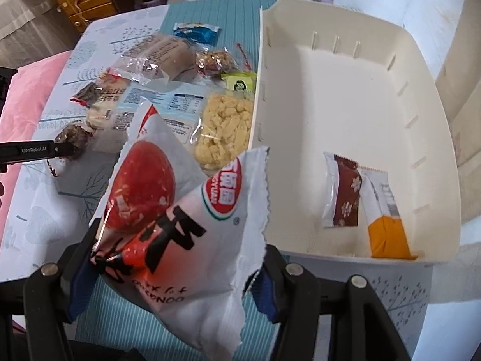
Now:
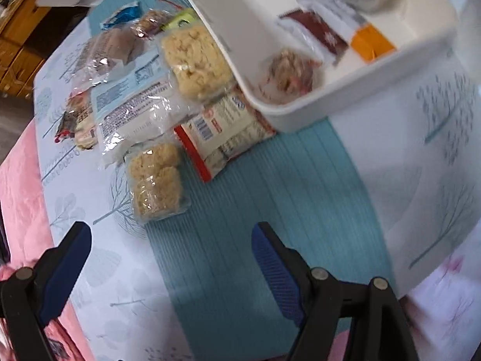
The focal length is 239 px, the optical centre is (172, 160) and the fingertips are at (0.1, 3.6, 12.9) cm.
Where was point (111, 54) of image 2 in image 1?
[164, 65]
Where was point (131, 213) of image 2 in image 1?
[93, 210]
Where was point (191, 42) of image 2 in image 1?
[233, 115]
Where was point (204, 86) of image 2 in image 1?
[215, 161]
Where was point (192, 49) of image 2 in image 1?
[229, 121]
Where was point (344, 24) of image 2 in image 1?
[375, 204]
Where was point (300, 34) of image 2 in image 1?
[331, 184]
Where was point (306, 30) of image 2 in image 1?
[337, 185]
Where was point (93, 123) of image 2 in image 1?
[111, 110]
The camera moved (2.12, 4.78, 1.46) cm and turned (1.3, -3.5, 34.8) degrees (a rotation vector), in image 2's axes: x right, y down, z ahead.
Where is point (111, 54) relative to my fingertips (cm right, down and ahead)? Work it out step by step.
Same point in image 1: (164, 65)
Lens distortion: too large to triangulate
Depth by eye ≈ 29.3 cm
Right of the camera ≈ -8.1 cm
Down from the camera ≈ -14.2 cm
From the fingertips = (right, down, depth) - fingertips = (-8.1, -14.2, 29.3) - (0.1, 3.6, 12.9) = (-8.2, -17.8, 16.4) cm
Between the fingers? no
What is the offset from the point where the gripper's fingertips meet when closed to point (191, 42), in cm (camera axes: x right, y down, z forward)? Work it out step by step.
Same point in image 1: (233, 115)
Lens distortion: too large to triangulate
Depth by eye ≈ 23.2 cm
Right of the camera ≈ 2.1 cm
Down from the camera ≈ -12.5 cm
From the fingertips = (right, down, depth) - fingertips = (2.1, -12.5, 23.2) - (0.1, 3.6, 12.9) = (2.0, -16.1, 10.3) cm
Between the fingers? no
